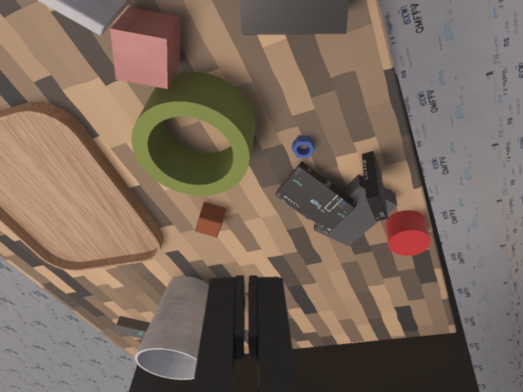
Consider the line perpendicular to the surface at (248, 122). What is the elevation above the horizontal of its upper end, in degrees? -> 0
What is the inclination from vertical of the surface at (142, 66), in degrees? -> 90
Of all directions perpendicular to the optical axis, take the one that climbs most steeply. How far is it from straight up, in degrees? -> 45
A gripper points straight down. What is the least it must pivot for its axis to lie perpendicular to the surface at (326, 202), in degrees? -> 17
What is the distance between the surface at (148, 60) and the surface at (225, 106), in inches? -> 2.7
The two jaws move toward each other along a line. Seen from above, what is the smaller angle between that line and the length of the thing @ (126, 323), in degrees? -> 15
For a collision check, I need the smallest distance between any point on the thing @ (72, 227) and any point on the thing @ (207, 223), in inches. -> 2.3
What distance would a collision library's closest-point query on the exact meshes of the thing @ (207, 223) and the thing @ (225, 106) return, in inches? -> 2.2
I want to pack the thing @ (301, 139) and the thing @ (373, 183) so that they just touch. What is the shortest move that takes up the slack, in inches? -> 1.8
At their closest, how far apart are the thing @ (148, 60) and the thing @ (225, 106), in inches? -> 0.3
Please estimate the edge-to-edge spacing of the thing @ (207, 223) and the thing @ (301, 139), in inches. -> 4.6
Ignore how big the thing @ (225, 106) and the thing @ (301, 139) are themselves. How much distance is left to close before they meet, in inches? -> 1.5
